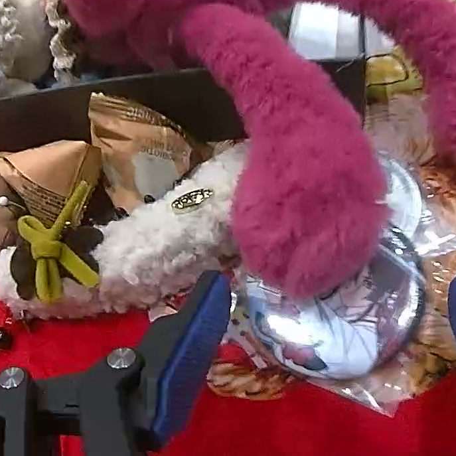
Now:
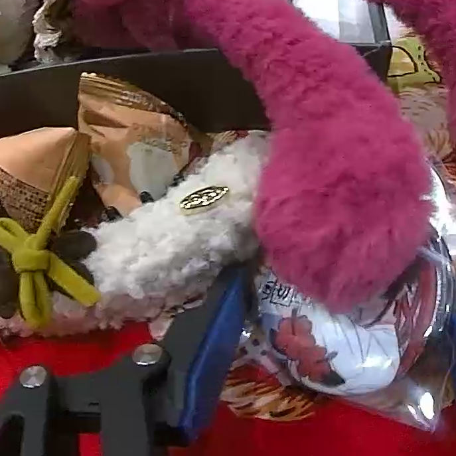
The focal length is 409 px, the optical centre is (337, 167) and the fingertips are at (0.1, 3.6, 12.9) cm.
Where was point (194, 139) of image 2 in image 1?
[193, 148]
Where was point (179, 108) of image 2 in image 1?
[178, 121]
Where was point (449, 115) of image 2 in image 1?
[429, 121]
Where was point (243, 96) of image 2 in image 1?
[231, 111]
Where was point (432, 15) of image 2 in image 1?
[407, 27]
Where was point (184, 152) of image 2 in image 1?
[185, 159]
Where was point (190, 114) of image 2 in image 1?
[188, 126]
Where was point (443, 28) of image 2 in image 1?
[417, 39]
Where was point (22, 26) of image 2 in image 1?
[44, 47]
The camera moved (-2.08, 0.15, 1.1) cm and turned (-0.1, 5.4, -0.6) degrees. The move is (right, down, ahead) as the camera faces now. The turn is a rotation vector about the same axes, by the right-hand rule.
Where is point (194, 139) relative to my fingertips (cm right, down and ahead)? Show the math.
Match in image 1: (193, 148)
Lens distortion: small
Without the rotation = (193, 148) rotated by (0.1, -5.4, 0.6) degrees = (148, 145)
Disparity in x = 148 - 194 = -46 px
Pixels from centre = 148 - 337 = -189 px
Depth = (focal length * move right - pixels from centre * move ahead) / disparity = (409 * (-2.08) - (-189) * 1.1) / (-46) = (-850.72 - (-207.9)) / (-46) = -642.82 / (-46) = 14.0 cm
Right of the camera ≈ -5.1 cm
Down from the camera ≈ -1.0 cm
From the fingertips = (right, down, depth) - fingertips = (-5.1, -1.0, 14.0) - (0.1, 3.6, 12.9) = (-5.2, -4.6, 1.1) cm
Between the fingers? no
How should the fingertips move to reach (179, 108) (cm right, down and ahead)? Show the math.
Match in image 1: (178, 121)
Lens distortion: noticeable, but triangulation still works here
Without the rotation = (178, 121) rotated by (0.1, -5.4, 0.6) degrees = (132, 116)
Disparity in x = 132 - 179 = -47 px
Pixels from centre = 132 - 337 = -205 px
Depth = (focal length * move right - pixels from centre * move ahead) / disparity = (409 * (-2.08) - (-205) * 1.1) / (-47) = (-850.72 - (-225.5)) / (-47) = -625.22 / (-47) = 13.3 cm
Right of the camera ≈ -5.5 cm
Down from the camera ≈ -2.0 cm
From the fingertips = (right, down, depth) - fingertips = (-5.5, -2.0, 13.3) - (0.1, 3.6, 12.9) = (-5.6, -5.6, 0.4) cm
Between the fingers? no
